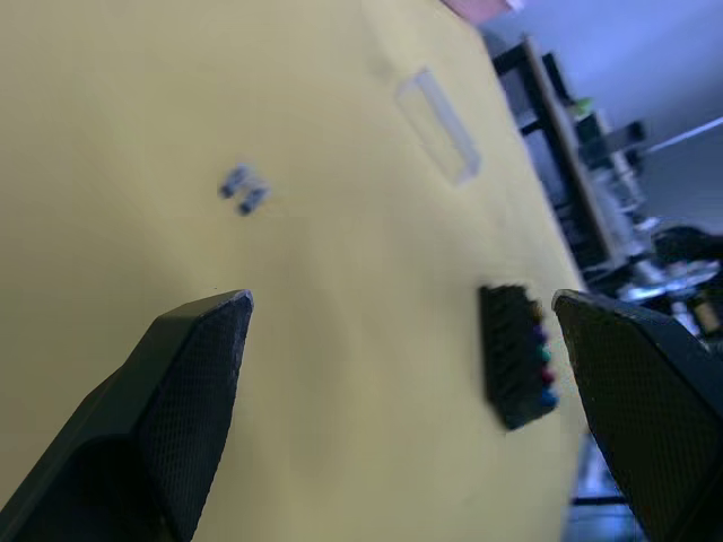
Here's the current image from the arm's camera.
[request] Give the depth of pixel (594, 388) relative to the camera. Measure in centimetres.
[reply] 8.3 cm, roughly.
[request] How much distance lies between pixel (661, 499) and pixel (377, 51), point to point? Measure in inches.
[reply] ~14.0 in
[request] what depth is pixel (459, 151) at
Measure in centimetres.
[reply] Estimated at 38.9 cm.
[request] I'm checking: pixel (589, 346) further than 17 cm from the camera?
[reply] no
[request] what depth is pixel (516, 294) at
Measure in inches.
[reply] Around 12.9 in.
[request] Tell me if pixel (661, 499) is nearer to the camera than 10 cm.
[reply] yes
